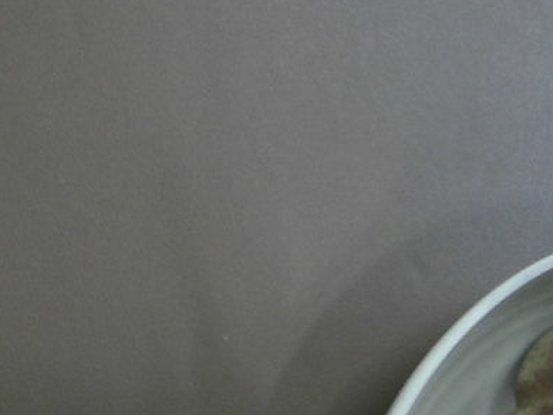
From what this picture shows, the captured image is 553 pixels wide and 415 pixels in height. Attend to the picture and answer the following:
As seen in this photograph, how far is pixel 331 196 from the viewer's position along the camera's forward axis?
0.178 metres

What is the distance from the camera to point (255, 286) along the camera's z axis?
0.554 feet

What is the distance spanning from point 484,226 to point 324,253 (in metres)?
0.050

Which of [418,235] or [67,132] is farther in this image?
[418,235]

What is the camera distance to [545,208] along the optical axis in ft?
0.645

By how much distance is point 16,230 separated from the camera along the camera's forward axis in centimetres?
15.6

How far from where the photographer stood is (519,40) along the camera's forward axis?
0.202m

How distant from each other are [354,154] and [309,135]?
14 mm

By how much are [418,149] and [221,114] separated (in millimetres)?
57

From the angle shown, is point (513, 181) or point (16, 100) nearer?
point (16, 100)

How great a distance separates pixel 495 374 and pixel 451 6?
107mm

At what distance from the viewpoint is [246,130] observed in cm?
17.4

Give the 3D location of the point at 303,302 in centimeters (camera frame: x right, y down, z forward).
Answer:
(0.7, 2.5, 17.2)

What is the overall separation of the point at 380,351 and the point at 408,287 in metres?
0.020

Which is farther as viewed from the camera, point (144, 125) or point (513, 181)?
point (513, 181)

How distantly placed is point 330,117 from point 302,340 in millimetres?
61

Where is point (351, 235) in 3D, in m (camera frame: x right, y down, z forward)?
(0.020, 0.008, 0.178)

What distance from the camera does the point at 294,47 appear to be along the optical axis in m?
0.181

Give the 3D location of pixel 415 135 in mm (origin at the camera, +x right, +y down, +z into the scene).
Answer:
(40, -20, 188)

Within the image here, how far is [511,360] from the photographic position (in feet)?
0.572

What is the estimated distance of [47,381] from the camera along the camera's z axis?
153mm
